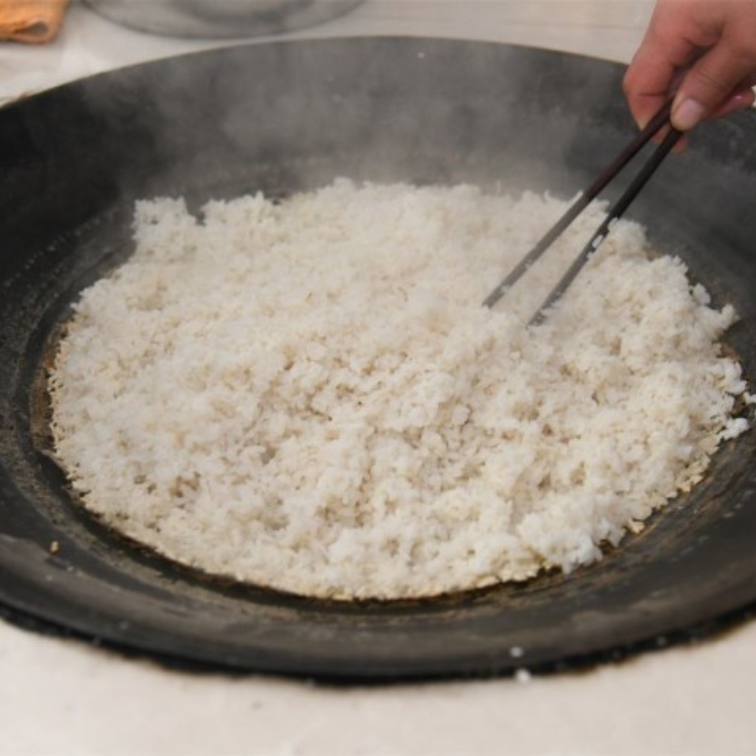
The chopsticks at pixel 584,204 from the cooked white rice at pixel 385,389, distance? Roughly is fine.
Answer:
7 in.
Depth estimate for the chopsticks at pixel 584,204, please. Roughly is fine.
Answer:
34 in.
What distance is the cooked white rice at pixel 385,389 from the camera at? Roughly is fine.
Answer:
32 in.
